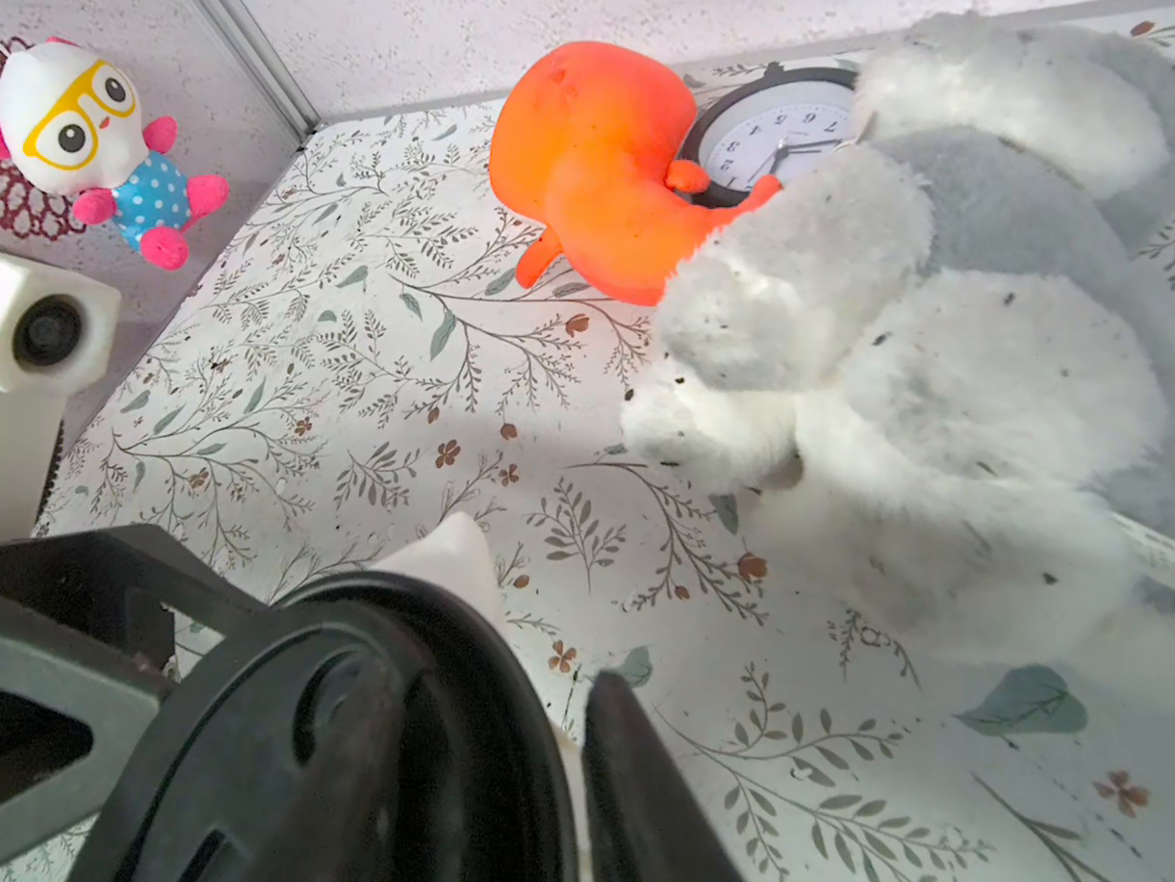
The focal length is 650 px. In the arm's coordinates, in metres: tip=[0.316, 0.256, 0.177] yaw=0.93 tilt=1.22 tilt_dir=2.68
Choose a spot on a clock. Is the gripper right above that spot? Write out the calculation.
Clock: pixel (773, 125)
Spot straight below the gripper: (516, 724)
Error right in the picture: about 0.099 m
Error up in the picture: about 0.314 m
Picture right, in the arm's axes = (cos(yaw), sin(yaw)) = (cos(0.93), sin(0.93)) = (0.598, 0.802)
Picture up, in the arm's axes = (-sin(yaw), cos(yaw)) = (-0.802, 0.598)
Move = error right * picture right + error up * picture up = 0.099 * (0.598, 0.802) + 0.314 * (-0.802, 0.598) = (-0.193, 0.267) m
Goal = tip + move = (0.316, 0.256) + (-0.193, 0.267) = (0.123, 0.523) m
Distance to move = sqrt((-0.193)^2 + 0.267^2) = 0.329 m
Lined up (within 0.02 m)? 0.329 >= 0.02, so no
